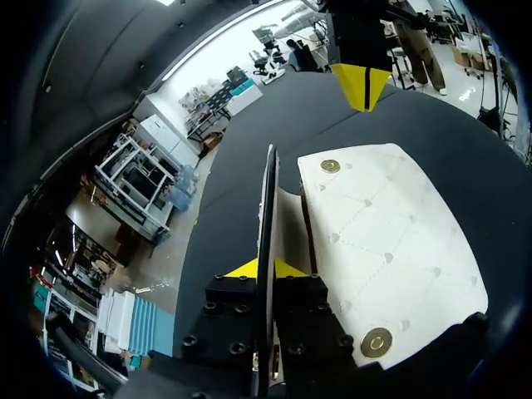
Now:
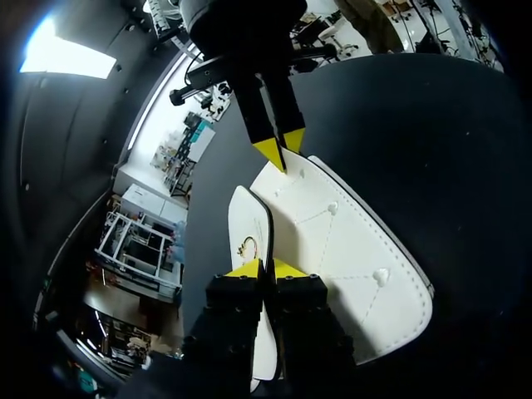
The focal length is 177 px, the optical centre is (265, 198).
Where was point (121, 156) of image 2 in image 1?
[153, 85]
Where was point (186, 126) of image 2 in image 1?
[228, 78]
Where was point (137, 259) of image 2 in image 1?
[133, 188]
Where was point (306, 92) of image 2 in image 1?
[397, 105]
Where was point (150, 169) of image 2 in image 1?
[177, 106]
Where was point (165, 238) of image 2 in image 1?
[167, 175]
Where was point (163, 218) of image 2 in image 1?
[172, 156]
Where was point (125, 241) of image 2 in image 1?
[127, 166]
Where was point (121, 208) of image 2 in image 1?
[135, 133]
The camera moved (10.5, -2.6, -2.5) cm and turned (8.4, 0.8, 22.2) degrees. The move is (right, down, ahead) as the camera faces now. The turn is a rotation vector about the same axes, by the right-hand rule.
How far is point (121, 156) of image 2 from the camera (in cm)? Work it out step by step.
Same point in image 1: (153, 85)
Lens distortion: too large to triangulate
Depth by eye: about 415.1 cm
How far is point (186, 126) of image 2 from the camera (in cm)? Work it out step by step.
Same point in image 1: (228, 78)
Lens distortion: too large to triangulate
Depth by eye: about 462.9 cm
